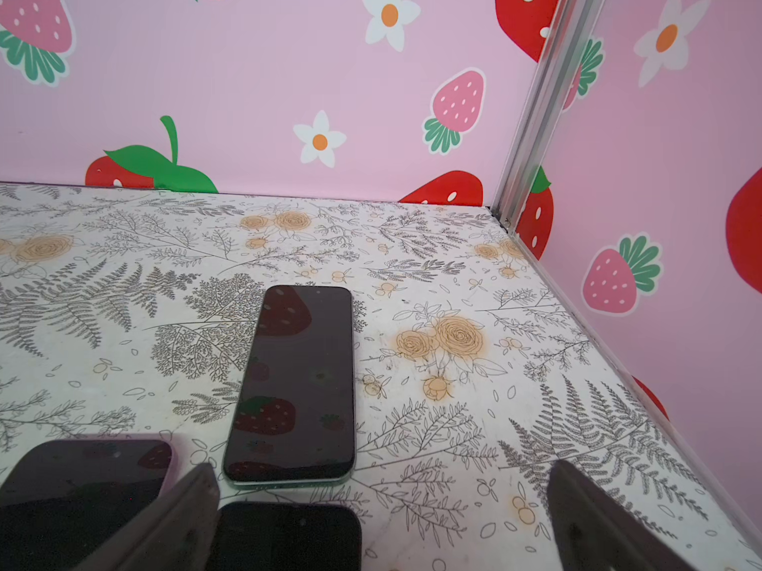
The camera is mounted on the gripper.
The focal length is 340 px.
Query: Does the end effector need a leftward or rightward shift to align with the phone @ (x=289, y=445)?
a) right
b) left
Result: b
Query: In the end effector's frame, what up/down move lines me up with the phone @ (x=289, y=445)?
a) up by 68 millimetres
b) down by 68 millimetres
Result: b
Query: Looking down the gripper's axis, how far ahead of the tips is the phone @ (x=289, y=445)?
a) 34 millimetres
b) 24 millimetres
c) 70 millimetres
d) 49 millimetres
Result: c
